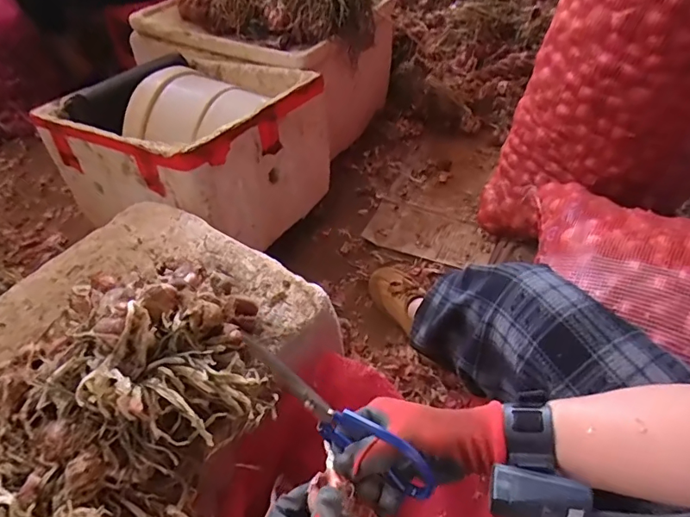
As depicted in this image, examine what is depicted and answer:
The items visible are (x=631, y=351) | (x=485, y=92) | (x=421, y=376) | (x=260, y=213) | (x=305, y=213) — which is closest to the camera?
(x=631, y=351)

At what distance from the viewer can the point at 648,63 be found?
79.5 cm

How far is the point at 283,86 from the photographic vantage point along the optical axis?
1.14m

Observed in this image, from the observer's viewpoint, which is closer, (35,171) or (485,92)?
(35,171)

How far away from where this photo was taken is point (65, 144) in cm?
102.0

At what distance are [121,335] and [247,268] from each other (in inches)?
10.09

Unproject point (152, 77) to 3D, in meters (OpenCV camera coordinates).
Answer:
(-0.419, -0.392, 1.045)

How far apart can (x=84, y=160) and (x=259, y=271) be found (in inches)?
22.47

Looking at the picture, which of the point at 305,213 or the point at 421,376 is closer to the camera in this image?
the point at 421,376

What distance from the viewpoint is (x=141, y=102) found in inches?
40.11

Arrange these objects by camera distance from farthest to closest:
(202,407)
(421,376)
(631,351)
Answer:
(421,376)
(202,407)
(631,351)

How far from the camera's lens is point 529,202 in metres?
1.09

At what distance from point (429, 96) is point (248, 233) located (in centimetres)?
91.1

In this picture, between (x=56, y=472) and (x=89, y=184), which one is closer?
(x=56, y=472)

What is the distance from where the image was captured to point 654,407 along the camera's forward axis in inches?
14.33

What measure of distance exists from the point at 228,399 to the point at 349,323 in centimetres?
52.7

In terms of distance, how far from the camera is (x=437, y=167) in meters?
1.47

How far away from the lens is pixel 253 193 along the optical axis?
99.1 cm

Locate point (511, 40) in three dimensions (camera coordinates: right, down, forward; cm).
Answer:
(70.4, -92.3, 204.0)

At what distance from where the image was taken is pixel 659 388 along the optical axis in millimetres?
378

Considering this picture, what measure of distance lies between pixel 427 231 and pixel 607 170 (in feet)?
1.41

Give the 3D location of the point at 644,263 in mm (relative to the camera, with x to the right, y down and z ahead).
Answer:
(413, 7, 662)

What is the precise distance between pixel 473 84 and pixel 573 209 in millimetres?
1107
